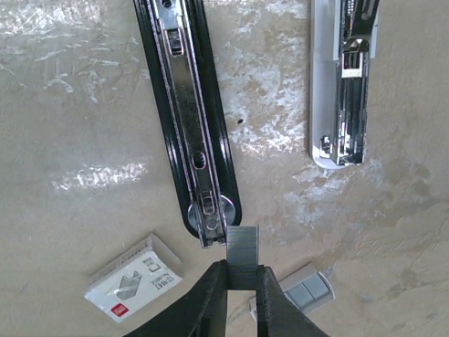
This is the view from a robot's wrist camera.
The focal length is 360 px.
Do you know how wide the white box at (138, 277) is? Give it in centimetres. Probably around 3.5 cm.
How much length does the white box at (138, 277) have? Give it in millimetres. Roughly 56 mm.
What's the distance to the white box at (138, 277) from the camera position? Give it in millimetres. Depth: 217 mm.
